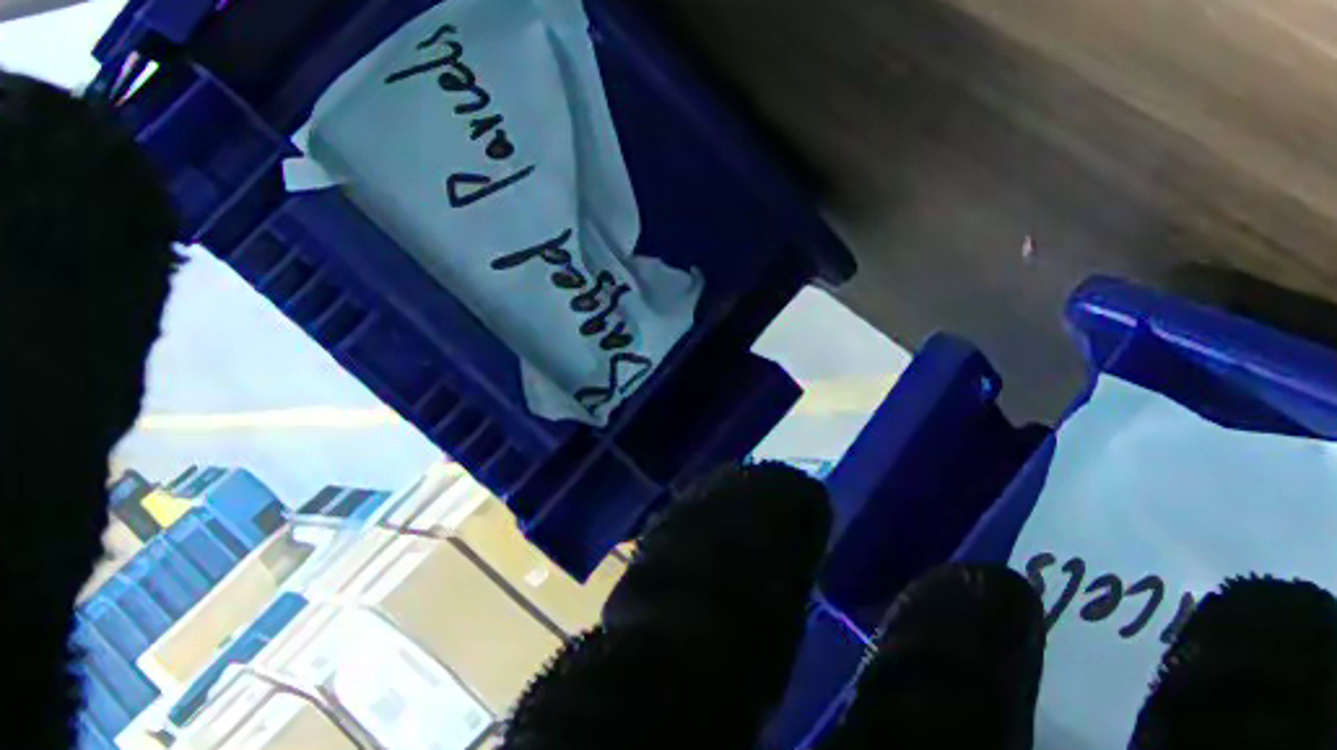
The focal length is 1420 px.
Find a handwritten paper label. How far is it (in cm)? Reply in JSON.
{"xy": [460, 133], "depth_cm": 41.1}
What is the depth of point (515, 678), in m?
0.587
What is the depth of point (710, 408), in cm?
44.8
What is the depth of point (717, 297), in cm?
44.8
